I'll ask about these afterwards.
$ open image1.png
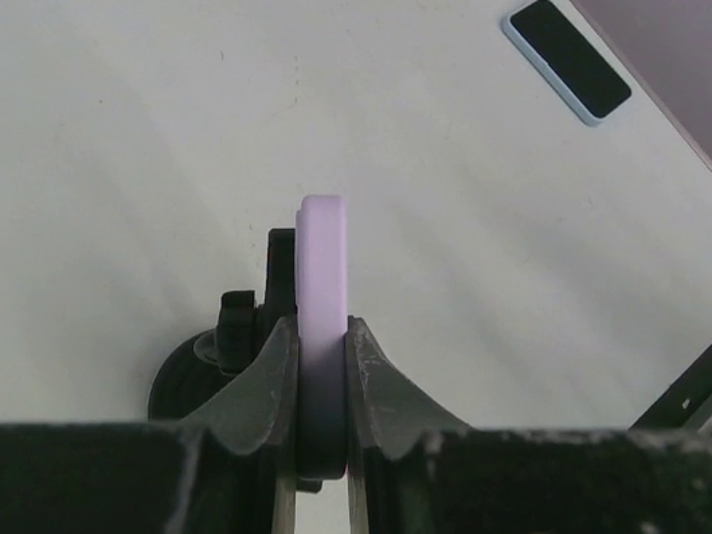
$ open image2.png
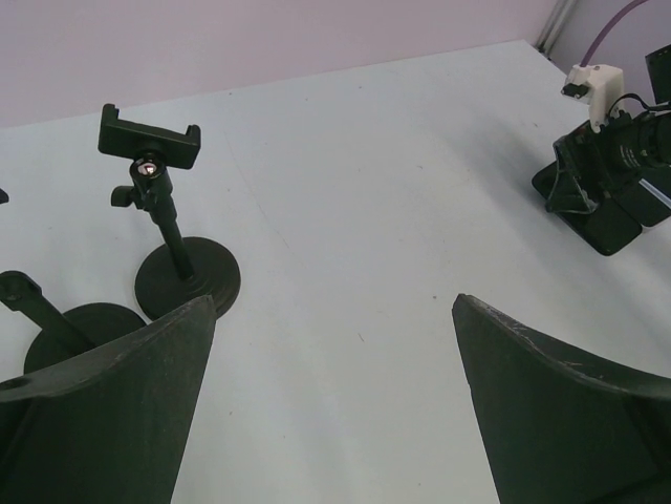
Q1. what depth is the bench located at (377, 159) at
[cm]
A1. about 60.5 cm

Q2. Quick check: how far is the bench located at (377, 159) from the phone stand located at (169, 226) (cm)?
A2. about 33.9 cm

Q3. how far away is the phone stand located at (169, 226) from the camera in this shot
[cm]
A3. about 36.6 cm

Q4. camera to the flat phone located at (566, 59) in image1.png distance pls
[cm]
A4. about 55.7 cm

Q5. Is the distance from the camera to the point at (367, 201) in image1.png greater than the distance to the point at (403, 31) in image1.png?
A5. no

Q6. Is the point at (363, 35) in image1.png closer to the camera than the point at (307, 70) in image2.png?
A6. yes

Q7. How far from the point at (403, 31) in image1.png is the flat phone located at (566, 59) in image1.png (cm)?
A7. about 17.8 cm

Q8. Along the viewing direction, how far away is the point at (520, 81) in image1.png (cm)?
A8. about 54.5 cm

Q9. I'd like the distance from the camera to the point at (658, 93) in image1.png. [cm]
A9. about 63.4 cm

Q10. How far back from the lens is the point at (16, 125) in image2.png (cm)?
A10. about 55.9 cm

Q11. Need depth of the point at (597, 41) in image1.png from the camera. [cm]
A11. about 58.6 cm

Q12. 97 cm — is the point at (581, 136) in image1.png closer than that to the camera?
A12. yes

